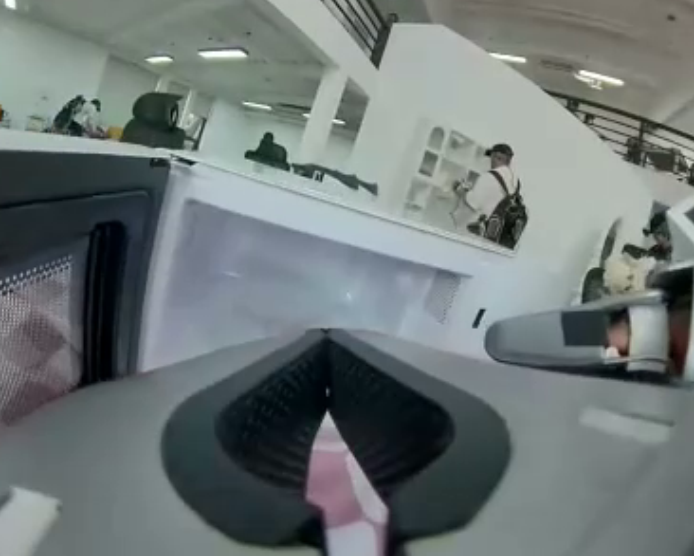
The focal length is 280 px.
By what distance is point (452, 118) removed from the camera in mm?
2853

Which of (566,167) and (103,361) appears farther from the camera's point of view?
(566,167)

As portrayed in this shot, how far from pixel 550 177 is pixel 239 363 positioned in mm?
3680

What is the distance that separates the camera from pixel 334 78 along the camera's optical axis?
108.96 inches

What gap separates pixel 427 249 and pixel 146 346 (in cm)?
26.8

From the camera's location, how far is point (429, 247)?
255 millimetres

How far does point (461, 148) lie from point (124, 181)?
3.340 meters

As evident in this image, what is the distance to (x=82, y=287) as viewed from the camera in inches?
5.85

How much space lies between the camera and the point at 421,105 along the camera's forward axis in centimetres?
295.5

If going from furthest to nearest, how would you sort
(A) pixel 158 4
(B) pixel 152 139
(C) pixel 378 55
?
(C) pixel 378 55, (A) pixel 158 4, (B) pixel 152 139

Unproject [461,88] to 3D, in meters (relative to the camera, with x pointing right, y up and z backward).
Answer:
(1.399, 2.135, -2.752)

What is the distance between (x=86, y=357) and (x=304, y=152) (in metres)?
3.251

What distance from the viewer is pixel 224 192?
7.79 inches

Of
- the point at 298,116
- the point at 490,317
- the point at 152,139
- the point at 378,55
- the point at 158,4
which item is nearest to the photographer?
the point at 490,317

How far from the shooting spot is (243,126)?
4.321m

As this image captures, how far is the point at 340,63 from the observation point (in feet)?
8.655

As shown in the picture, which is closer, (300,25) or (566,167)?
(300,25)

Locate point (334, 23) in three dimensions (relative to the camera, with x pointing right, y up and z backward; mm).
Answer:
(-101, 2629, -2246)

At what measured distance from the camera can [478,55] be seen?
2.609 metres

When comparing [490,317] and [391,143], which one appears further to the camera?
[391,143]

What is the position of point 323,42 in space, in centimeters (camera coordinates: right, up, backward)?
(-22.6, 239.5, -230.4)

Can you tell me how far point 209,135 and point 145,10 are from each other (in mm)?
2562

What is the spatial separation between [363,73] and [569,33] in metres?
4.186
